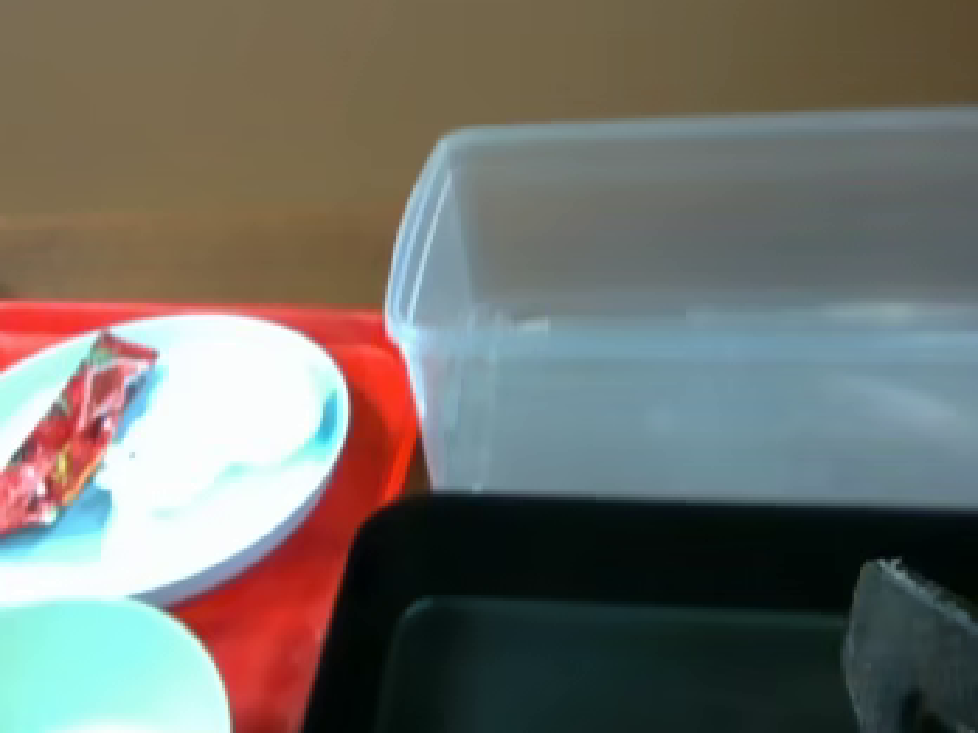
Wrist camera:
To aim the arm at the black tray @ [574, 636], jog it 2 inches to the right and 6 inches down.
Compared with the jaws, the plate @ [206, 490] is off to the left.
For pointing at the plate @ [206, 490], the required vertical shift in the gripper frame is down.
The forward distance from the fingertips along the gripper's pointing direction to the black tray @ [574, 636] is 6 inches.
